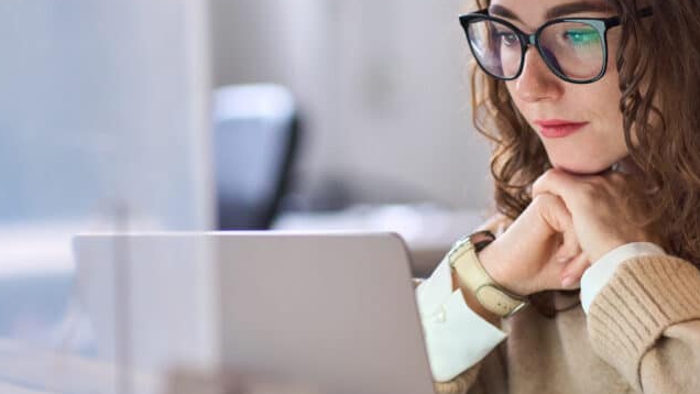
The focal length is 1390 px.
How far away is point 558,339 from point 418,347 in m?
0.49

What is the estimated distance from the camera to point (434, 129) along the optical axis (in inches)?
201

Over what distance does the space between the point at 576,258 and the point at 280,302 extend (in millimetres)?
396

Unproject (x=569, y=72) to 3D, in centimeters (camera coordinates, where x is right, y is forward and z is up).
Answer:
(20, 125, 11)

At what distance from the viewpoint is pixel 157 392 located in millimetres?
640

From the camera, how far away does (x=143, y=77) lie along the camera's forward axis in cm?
249

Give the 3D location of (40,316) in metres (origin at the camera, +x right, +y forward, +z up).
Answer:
(-0.45, 2.09, -0.18)

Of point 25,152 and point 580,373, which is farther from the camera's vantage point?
point 25,152

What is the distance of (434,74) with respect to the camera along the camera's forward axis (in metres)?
5.09

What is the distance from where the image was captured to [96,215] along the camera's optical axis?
7.90 feet

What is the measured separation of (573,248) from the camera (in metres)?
1.28

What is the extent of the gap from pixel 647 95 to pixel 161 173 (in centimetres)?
143

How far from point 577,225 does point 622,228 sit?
0.04 meters

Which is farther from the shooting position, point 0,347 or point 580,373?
point 580,373

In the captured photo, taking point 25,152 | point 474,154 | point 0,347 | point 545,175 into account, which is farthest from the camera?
point 474,154

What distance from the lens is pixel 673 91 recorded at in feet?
4.03

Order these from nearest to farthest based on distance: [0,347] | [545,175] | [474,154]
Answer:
[0,347] → [545,175] → [474,154]

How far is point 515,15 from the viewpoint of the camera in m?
1.28

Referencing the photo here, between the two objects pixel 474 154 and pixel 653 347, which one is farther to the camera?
pixel 474 154

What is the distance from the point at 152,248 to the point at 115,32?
1.39m

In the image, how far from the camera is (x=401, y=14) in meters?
5.10

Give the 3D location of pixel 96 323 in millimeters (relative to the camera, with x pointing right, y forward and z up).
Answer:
(-201, 1129, -100)

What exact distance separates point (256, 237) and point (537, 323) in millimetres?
524
